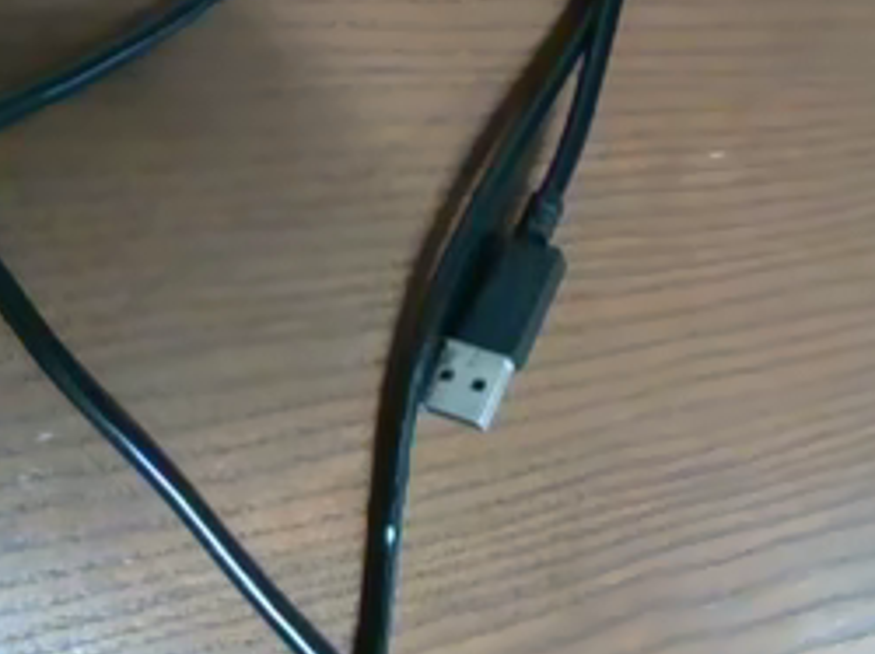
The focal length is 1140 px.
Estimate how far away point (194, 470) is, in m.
0.171
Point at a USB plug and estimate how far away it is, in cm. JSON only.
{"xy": [495, 330], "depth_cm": 19.0}
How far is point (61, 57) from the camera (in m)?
0.160
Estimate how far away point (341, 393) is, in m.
0.184
